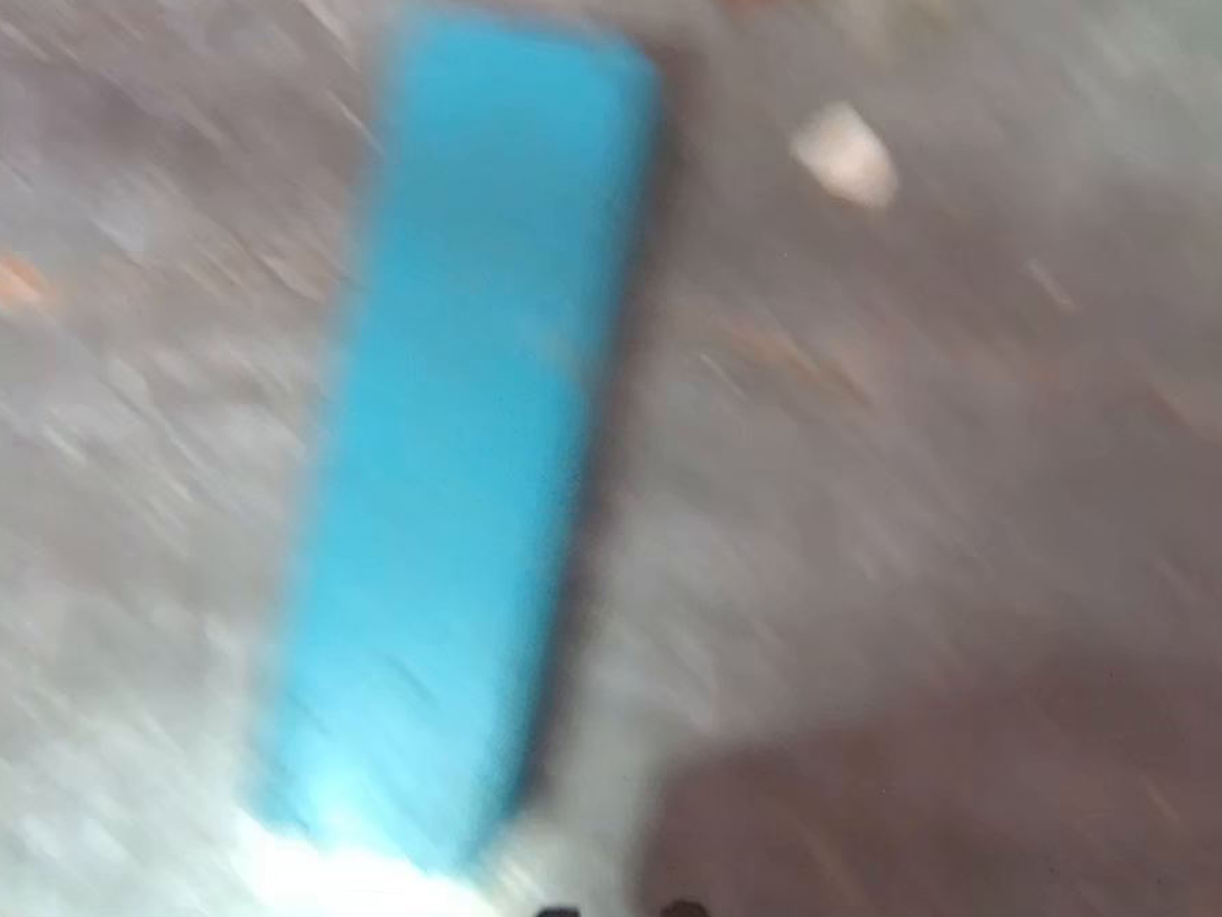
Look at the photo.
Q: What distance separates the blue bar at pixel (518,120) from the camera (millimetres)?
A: Around 104 mm.
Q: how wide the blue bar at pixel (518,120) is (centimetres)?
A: Around 3.0 cm.
